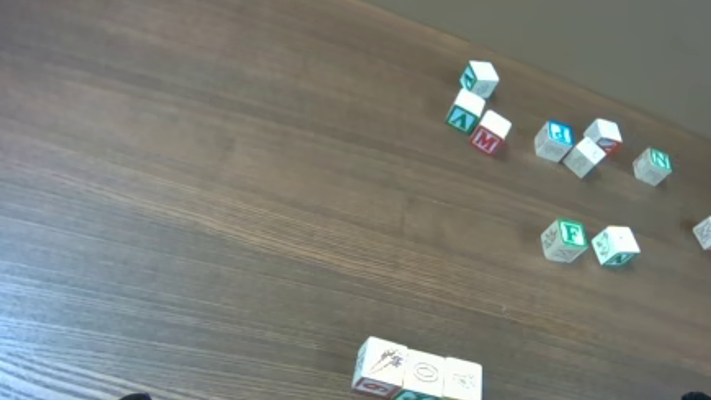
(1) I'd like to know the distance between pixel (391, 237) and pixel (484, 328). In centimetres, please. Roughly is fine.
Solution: roughly 11 cm
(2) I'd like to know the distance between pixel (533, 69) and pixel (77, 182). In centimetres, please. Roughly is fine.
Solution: roughly 53 cm
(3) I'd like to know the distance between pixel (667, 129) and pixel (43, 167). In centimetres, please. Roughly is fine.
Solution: roughly 72 cm
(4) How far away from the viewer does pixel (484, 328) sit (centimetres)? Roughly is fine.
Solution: Close to 43 cm.
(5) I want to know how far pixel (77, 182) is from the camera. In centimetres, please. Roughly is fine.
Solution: Its depth is about 42 cm.
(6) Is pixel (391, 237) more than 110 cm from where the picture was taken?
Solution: Nope.
